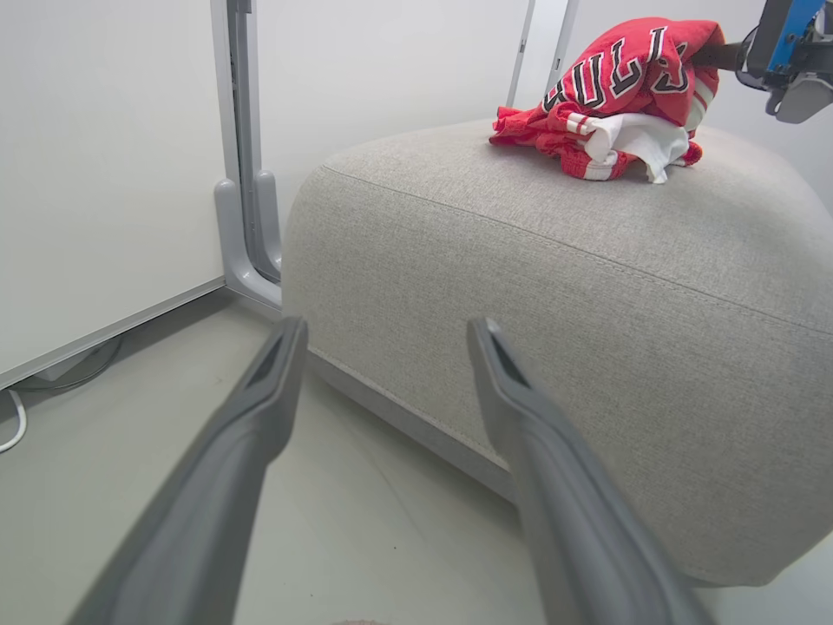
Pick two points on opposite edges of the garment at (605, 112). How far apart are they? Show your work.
True size: about 12.5 cm
Edges: (601, 179), (611, 29)
Size in the image = sqrt((611 - 601)^2 + (179 - 29)^2) = 150 px
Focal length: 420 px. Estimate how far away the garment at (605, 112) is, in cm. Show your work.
Distance from the camera = focal length * true size / size in the image = 420 * 12.5 / 150 = 35.0 cm
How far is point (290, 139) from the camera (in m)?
0.75
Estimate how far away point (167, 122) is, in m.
0.56
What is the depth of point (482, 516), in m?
0.49
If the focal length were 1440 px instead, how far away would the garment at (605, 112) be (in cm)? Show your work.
Distance from the camera = focal length * true size / size in the image = 1440 * 12.5 / 150 = 120.0 cm
